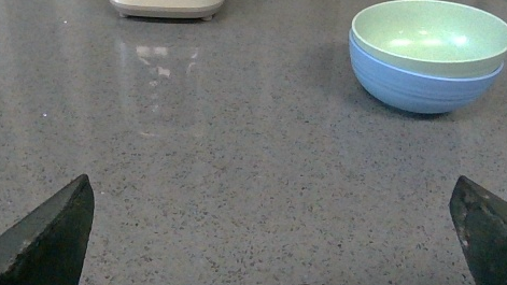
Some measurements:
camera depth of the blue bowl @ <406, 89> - 35.8 centimeters
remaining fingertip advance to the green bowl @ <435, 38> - 33.4 centimeters
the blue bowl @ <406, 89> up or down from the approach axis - down
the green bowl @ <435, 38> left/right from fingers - right by 20.4 centimeters
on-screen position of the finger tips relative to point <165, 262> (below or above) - above
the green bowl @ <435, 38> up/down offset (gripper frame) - down by 9.4 centimeters
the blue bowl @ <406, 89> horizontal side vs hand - right
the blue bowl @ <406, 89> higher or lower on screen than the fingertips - higher
